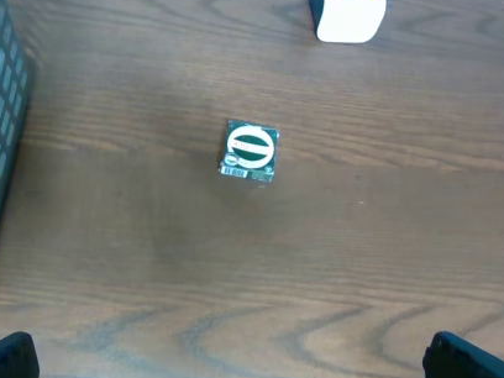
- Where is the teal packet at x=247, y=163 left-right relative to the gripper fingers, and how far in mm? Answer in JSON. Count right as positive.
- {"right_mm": 24}
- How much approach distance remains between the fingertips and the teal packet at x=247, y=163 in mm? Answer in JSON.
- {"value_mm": 382}
